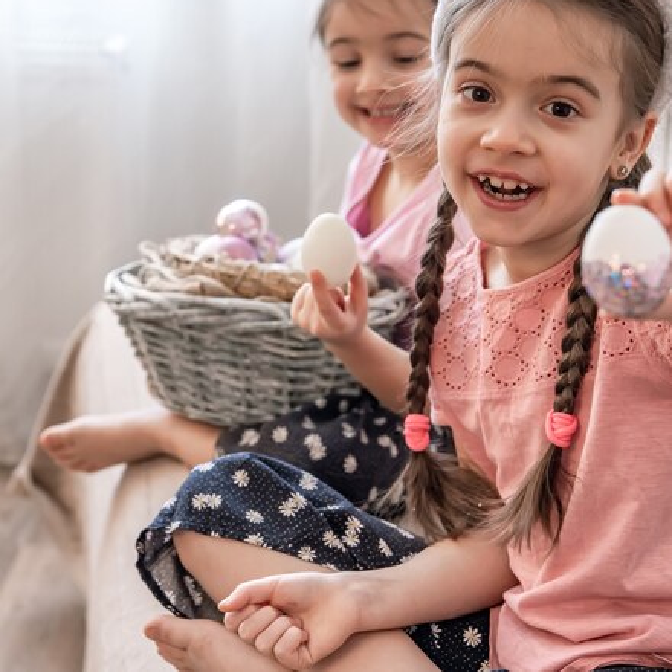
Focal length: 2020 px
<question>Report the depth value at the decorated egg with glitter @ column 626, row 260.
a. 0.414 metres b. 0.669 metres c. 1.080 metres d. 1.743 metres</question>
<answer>c.</answer>
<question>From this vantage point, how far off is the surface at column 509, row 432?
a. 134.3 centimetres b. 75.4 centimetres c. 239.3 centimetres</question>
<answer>a.</answer>
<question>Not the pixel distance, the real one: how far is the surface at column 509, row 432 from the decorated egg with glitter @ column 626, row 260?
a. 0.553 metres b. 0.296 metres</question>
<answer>b.</answer>
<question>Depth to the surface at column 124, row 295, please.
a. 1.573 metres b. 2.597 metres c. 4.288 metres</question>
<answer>a.</answer>
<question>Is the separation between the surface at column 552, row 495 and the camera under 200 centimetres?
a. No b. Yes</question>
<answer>b.</answer>
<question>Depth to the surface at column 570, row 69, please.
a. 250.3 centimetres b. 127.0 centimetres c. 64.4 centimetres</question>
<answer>b.</answer>
